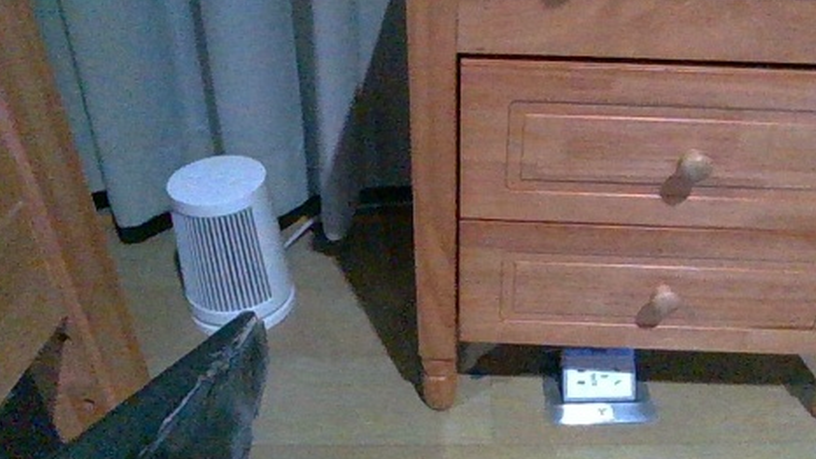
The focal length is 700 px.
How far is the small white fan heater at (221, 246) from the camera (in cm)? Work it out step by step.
True span ≈ 11.4 cm
Edge pixels: (179, 256), (278, 233)
Span in the image = sqrt((278 - 179)^2 + (256 - 233)^2) = 102 px
Depth = focal length * true span / span in the image = 700 * 11.4 / 102 = 78.2 cm
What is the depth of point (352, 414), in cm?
73.8
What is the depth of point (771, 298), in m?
0.64
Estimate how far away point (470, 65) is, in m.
0.53
